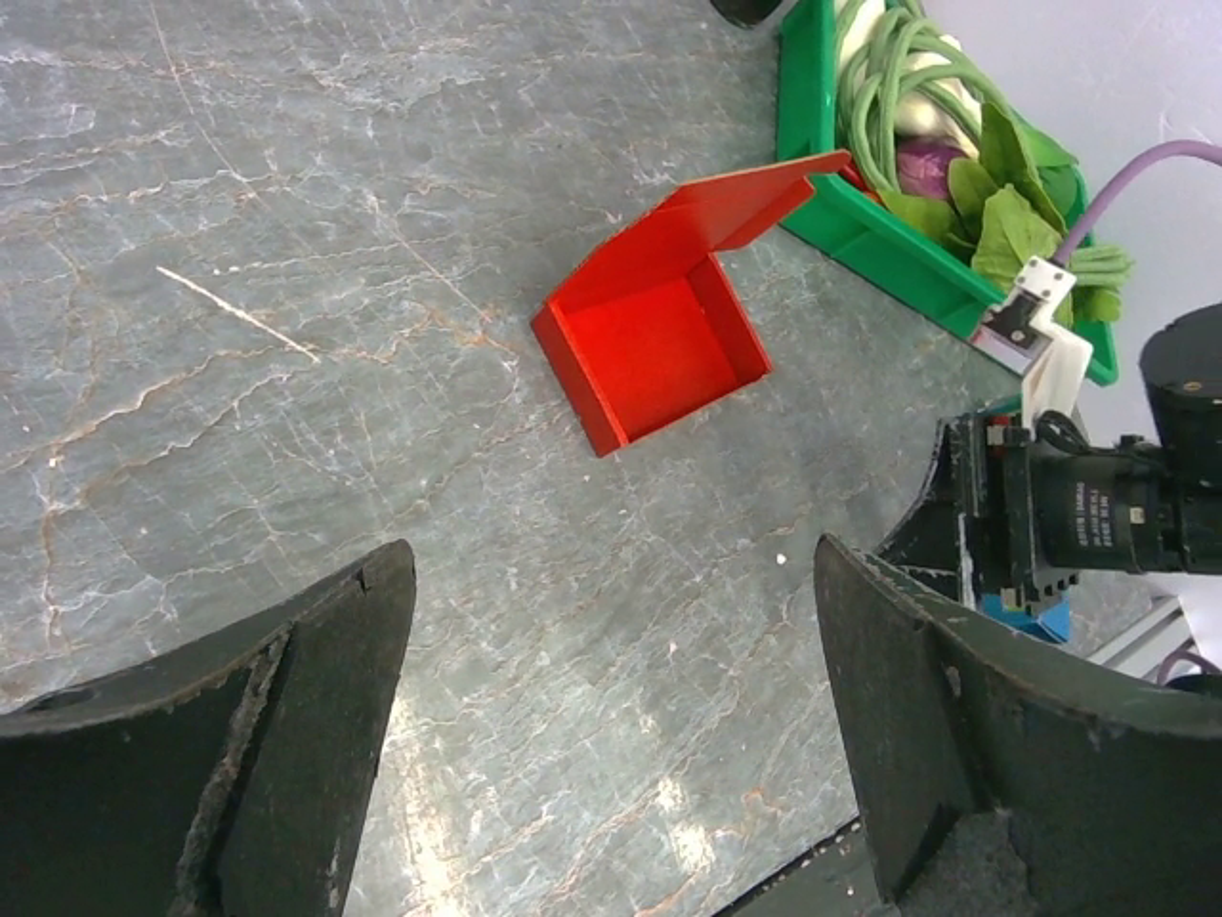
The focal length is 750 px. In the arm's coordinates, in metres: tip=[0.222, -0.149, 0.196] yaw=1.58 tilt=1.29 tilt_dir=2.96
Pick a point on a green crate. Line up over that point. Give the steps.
Green crate: at (854, 230)
Spot straight below the gripper: (362, 654)
Error right in the image ≈ 0.290 m
Error up in the image ≈ 0.297 m
Image right, in the arm's axes = (cos(yaw), sin(yaw)) = (cos(1.58), sin(1.58)) = (-0.009, 1.000)
Image up, in the arm's axes = (-sin(yaw), cos(yaw)) = (-1.000, -0.009)
Move = error right × image right + error up × image up = 0.290 × (-0.009, 1.000) + 0.297 × (-1.000, -0.009) = (-0.300, 0.287) m
Target = tip + move = (0.222, -0.149) + (-0.300, 0.287) = (-0.078, 0.138) m
Length of the move = √((-0.300)² + 0.287²) = 0.415 m
Lined up to begin with (within 0.02 m)? 0.415 ≥ 0.02, so no
